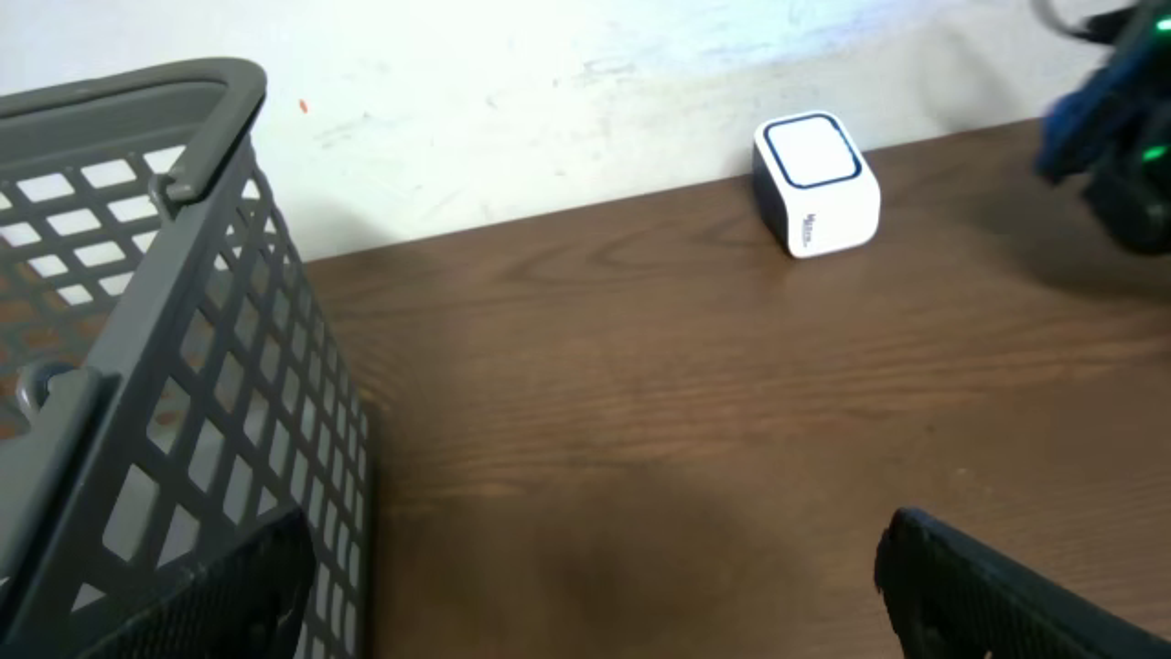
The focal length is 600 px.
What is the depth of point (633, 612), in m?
0.354
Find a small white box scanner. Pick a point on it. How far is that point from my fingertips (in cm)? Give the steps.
Where the fingertips would meet: pixel (584, 540), depth ≈ 9.5 cm
Small white box scanner: pixel (815, 183), depth ≈ 53.3 cm
Forward = object depth - fingertip depth = 53.3 - 9.5 = 43.8 cm
Right of the fingertips ≈ 20.3 cm
Down from the fingertips ≈ -16.5 cm
Total distance = √(forward² + right² + down²) = √(43.8² + 20.3² + (-16.5)²) = 51.0 cm
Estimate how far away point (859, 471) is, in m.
0.399
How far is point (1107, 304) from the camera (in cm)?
47.0
